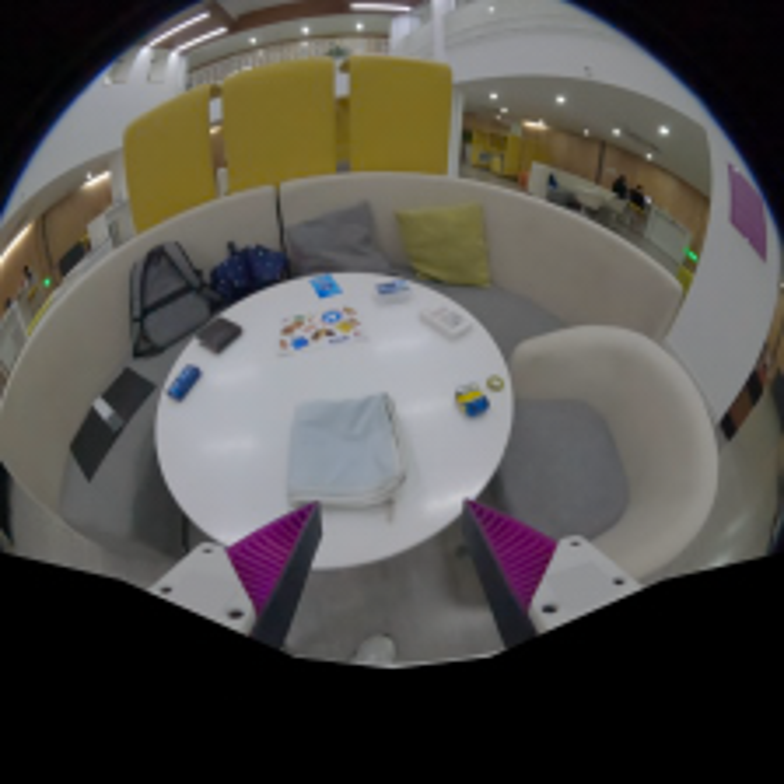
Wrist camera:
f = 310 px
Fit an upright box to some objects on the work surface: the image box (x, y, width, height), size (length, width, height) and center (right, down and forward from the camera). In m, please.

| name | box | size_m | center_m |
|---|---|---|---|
| light blue folded cloth | [287, 396, 119, 112] | [0.211, 0.189, 0.037] | [-0.082, 0.092, 0.507] |

